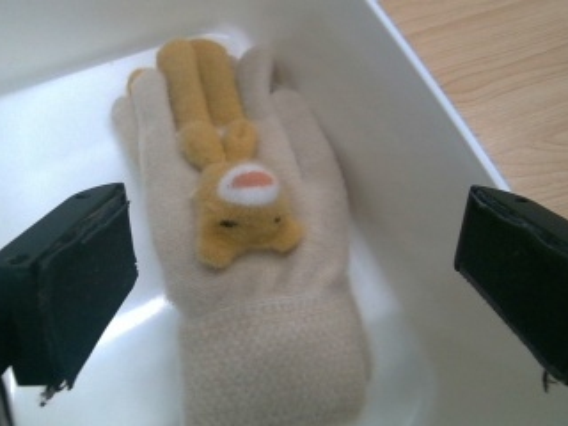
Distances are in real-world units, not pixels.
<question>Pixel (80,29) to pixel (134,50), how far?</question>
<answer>0.030 m.</answer>
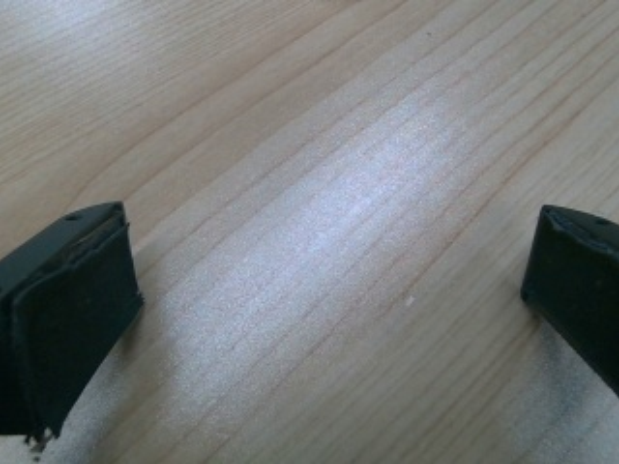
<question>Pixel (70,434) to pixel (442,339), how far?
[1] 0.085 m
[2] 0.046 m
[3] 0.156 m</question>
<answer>[1]</answer>
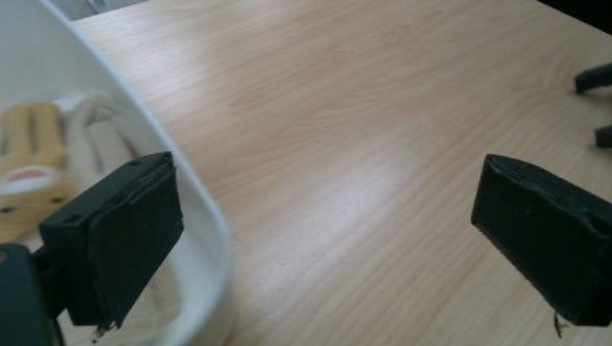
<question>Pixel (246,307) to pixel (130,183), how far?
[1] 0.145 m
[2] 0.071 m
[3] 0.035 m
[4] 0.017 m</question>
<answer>[1]</answer>
